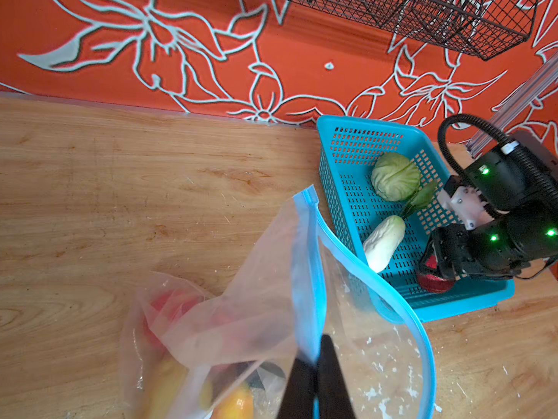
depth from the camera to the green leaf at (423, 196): 18.2 inches.
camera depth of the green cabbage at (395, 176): 18.7 inches.
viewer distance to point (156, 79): 20.3 inches.
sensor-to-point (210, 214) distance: 17.4 inches.
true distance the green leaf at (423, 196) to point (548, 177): 9.6 inches.
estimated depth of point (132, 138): 19.3 inches.
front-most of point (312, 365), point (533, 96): Point (312, 365).
